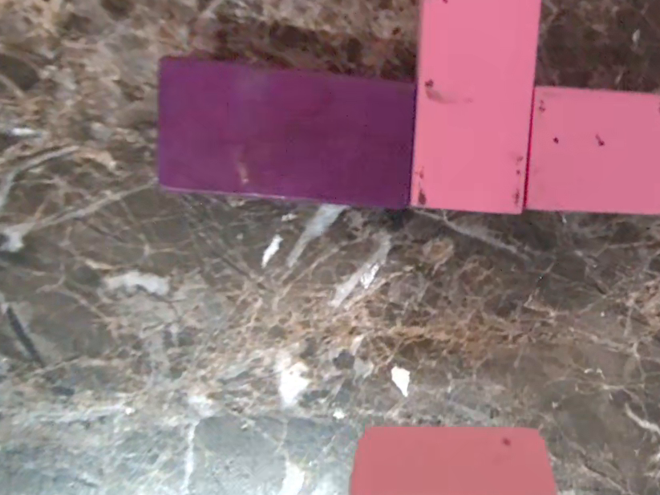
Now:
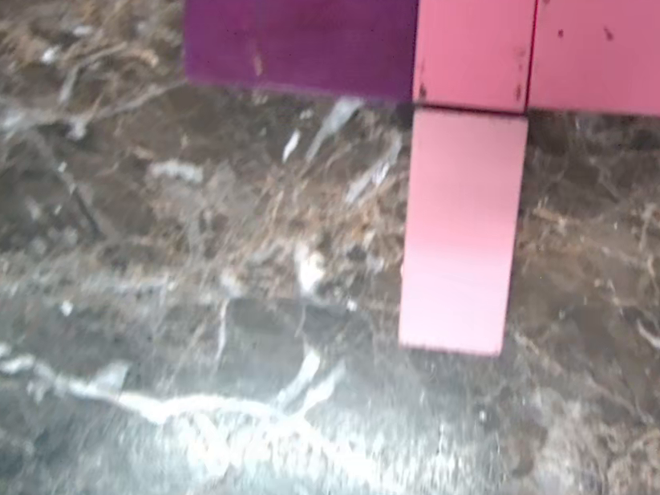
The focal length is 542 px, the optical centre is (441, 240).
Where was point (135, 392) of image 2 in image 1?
out of view
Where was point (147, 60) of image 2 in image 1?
[103, 163]
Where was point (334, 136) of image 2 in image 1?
[319, 239]
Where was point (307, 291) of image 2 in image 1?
[289, 403]
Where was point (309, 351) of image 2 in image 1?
[292, 468]
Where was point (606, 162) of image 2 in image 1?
[592, 254]
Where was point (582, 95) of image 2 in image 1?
[576, 198]
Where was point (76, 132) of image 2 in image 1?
[12, 244]
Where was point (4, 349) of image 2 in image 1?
out of view
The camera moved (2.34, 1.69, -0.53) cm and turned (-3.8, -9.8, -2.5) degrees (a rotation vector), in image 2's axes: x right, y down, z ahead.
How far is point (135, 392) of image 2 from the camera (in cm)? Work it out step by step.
Match in image 1: out of view, so can't triangulate
Depth by eye ≈ 17.7 cm
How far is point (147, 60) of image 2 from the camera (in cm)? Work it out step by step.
Match in image 1: (103, 163)
Lens distortion: small, but non-square pixels can throw off triangulation
Depth by eye ≈ 15.5 cm
